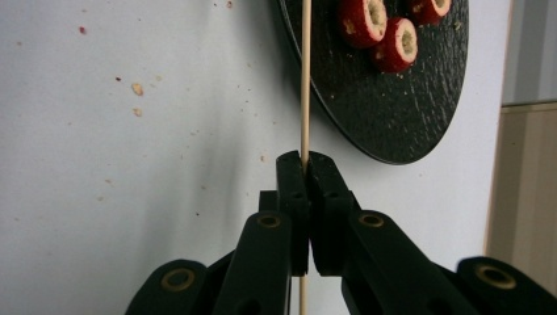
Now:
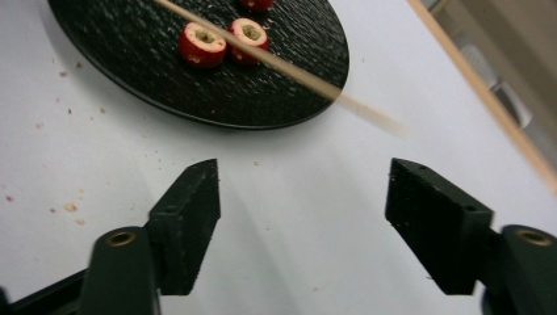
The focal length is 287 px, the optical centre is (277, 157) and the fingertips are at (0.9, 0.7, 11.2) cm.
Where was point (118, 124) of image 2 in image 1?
[236, 32]
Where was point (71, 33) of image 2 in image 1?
out of view
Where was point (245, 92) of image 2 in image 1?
[358, 93]
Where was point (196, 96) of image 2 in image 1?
[325, 66]
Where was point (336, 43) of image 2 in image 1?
[446, 106]
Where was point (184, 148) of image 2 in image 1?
[274, 105]
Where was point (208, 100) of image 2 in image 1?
[331, 79]
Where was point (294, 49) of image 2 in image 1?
[414, 82]
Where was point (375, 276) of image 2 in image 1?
out of view
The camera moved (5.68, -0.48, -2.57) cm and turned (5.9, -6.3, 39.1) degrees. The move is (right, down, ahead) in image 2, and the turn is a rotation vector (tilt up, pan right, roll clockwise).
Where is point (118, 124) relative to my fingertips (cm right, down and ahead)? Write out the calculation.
Match in image 1: (236, 32)
Lens distortion: small
Corrected for the turn = (236, 32) rotated by (-5.9, 6.3, -39.1) degrees = (210, 106)
Parallax in x = 210 - 118 = 92 px
Pixels from centre = 210 - 277 = -67 px
Depth = (focal length * move right - pixels from centre * move ahead) / parallax = (287 * 5.68 - (-67) * (-2.57)) / 92 = (1630.16 - 172.19) / 92 = 1457.97 / 92 = 15.8 cm
Right of the camera = (x - centre x) * depth / focal length = (118 - 277) * 15.8 / 287 = -8.8 cm
Down from the camera = (y - centre y) * depth / focal length = (124 - 157) * 15.8 / 287 = -1.8 cm
Offset = (right, down, depth) - fingertips = (-8.8, -1.8, 15.8) - (0.9, 0.7, 11.2) = (-9.7, -2.5, 4.6) cm
Would the fingertips close on that exact spot? no
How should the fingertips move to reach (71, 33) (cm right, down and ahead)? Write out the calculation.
Match in image 1: out of view, so can't triangulate
Depth by eye: about 14.5 cm
Right of the camera: about -10.6 cm
Down from the camera: about -6.3 cm
Offset = (right, down, depth) - fingertips = (-10.6, -6.3, 14.5) - (0.9, 0.7, 11.2) = (-11.5, -7.0, 3.3) cm
Would the fingertips close on that exact spot? no
